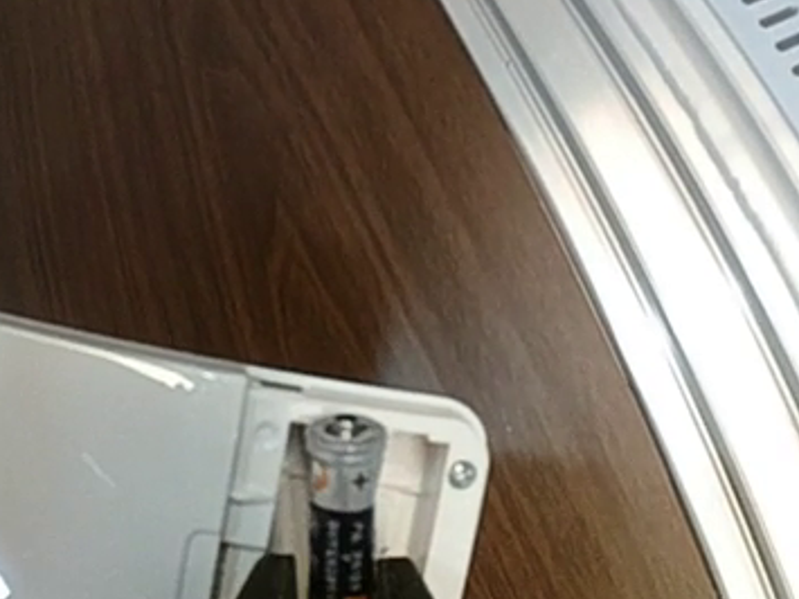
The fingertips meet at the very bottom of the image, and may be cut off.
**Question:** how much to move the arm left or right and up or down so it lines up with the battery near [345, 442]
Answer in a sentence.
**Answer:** Aligning the claw with the battery near [345, 442] in the gripper's own frame takes 0.1 centimetres to the right and 2.2 centimetres up.

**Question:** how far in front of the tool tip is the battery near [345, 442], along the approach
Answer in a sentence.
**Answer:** The gripper's remaining advance to be level with the battery near [345, 442] is 0.6 centimetres.

